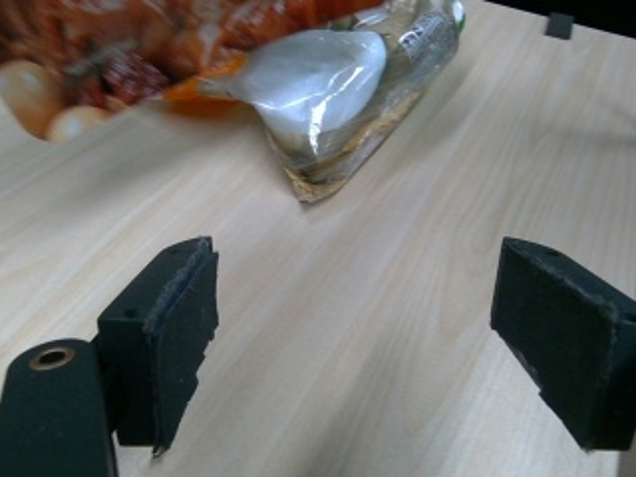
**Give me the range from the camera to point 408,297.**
19.2 centimeters or so.

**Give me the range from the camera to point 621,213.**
22.9 centimeters or so.

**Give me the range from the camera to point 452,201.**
23.1 centimeters or so.

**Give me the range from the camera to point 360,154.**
23.2 centimeters or so.

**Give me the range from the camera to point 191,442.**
15.1 centimeters or so.

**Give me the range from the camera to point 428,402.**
16.3 centimeters or so.

